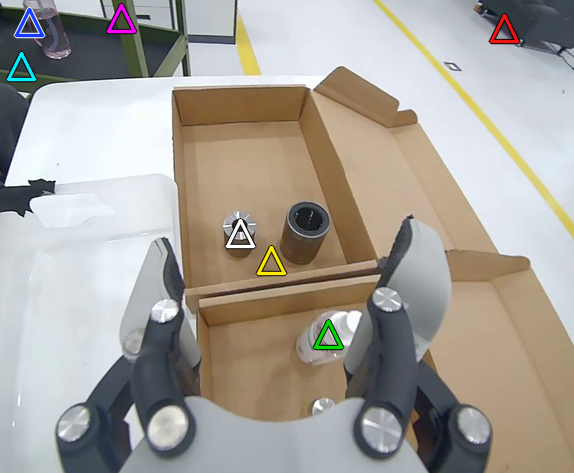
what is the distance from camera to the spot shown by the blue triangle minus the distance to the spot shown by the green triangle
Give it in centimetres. Roughly 49.1cm
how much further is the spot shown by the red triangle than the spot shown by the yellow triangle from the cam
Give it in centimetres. Roughly 238.7cm
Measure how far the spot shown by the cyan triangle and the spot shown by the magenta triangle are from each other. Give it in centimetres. Roughly 45.4cm
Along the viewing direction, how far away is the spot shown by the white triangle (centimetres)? Roughly 32.9cm
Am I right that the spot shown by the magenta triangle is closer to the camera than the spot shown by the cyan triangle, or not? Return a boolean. True
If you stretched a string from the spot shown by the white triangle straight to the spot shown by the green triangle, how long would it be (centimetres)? Roughly 15.8cm
